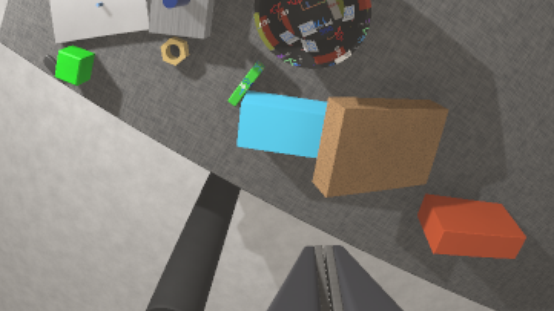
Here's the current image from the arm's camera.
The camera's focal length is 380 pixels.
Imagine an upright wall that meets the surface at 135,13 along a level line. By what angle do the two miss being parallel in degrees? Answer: 90
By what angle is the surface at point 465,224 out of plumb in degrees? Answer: 1
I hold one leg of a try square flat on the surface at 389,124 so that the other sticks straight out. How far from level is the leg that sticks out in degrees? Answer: 65
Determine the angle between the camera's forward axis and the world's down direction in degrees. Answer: 26
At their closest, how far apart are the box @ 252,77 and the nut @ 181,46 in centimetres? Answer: 6.3
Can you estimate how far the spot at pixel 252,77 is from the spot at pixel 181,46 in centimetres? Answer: 8.0
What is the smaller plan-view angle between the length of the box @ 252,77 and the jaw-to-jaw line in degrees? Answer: 53
